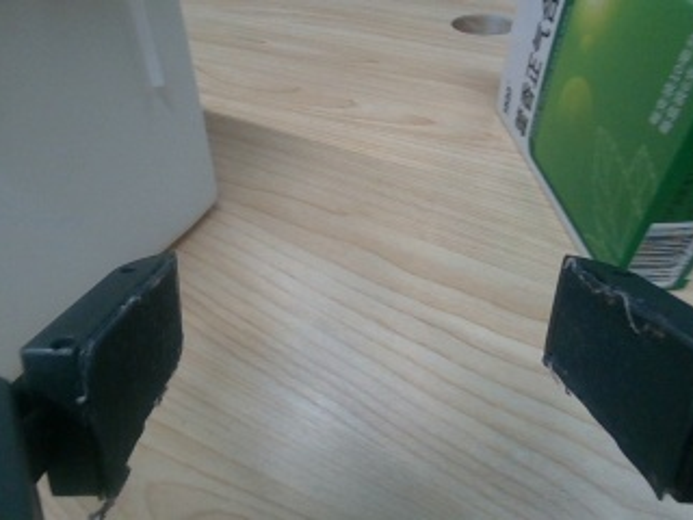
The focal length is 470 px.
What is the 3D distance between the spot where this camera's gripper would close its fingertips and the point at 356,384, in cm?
5.1

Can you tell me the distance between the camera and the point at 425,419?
142 mm

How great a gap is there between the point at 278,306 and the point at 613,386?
11.7cm

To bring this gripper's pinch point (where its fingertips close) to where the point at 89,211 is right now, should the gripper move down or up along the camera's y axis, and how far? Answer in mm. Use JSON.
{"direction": "up", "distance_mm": 22}

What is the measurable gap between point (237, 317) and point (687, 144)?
0.485 ft

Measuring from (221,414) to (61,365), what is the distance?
9.0 centimetres

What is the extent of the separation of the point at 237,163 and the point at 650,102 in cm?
17.7

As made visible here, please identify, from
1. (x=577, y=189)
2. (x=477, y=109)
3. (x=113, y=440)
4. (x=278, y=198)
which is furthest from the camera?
(x=477, y=109)

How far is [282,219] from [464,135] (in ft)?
0.380

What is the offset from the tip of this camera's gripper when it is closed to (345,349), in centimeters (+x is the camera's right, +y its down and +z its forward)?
(-0.2, 2.4, 4.8)

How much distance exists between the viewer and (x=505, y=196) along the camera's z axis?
220 millimetres

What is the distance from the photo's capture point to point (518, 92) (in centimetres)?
24.0

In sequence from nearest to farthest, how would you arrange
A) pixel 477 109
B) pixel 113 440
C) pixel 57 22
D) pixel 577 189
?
pixel 113 440, pixel 57 22, pixel 577 189, pixel 477 109

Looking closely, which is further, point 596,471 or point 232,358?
point 232,358

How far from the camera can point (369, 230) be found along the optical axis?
0.204m

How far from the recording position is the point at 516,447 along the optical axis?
0.137 metres

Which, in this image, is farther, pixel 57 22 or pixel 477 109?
pixel 477 109

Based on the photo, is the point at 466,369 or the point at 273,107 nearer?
the point at 466,369

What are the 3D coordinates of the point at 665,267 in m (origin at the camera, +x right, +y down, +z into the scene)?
(0.110, 0.003, 0.168)

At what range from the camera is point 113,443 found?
0.221 feet

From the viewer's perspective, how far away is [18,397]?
60 mm

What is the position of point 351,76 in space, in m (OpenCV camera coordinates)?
(0.003, -0.122, 0.314)

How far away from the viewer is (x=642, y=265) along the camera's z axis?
0.167 meters

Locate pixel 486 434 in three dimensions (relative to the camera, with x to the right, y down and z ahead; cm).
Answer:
(4.0, 5.1, 13.9)

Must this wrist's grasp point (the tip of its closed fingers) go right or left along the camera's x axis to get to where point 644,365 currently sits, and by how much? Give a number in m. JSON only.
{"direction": "right", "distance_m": 0.043}

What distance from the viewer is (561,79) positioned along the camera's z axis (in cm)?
19.5
